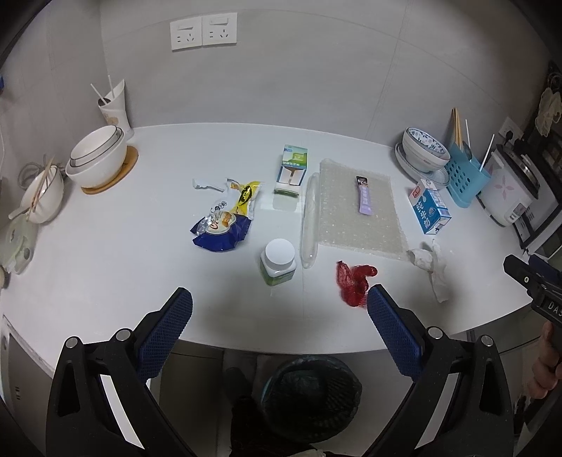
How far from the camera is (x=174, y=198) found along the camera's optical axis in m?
0.380

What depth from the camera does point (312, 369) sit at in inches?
25.62

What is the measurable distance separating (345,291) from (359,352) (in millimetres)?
94

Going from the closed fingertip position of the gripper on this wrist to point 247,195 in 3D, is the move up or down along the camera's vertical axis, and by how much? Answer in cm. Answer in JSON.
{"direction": "up", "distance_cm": 9.4}

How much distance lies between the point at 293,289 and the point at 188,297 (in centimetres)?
22.3

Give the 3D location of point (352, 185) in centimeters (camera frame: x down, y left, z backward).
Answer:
(-9.8, -15.6, -43.5)

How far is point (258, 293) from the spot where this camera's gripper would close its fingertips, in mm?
176

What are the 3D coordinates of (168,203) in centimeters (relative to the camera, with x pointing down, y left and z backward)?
(-5.3, 21.1, -37.2)

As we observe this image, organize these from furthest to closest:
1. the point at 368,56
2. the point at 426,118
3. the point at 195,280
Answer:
the point at 426,118 → the point at 368,56 → the point at 195,280

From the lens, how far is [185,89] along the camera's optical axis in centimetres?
45.2

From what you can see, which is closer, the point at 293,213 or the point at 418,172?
the point at 293,213

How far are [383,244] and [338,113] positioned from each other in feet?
1.221

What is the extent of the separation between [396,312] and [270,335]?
222 mm

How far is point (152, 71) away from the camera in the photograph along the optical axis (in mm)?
388

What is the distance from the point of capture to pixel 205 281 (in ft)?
0.977

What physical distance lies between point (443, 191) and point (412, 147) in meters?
0.177

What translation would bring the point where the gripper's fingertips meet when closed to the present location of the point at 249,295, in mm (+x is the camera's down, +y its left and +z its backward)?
(56, 42, -163)

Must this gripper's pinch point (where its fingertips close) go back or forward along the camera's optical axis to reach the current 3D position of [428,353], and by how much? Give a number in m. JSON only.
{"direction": "back", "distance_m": 0.076}

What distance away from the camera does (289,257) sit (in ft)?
0.851

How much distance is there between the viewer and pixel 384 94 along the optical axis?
17.17 inches

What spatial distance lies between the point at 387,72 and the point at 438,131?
10.36 inches

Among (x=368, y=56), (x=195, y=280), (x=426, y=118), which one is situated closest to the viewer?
(x=195, y=280)

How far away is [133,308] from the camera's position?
0.843 feet

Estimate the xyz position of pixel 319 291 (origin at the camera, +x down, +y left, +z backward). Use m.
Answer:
(0.088, -0.060, -0.306)

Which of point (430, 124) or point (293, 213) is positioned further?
point (430, 124)

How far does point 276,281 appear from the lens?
29.1cm

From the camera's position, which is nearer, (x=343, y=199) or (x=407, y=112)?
(x=343, y=199)
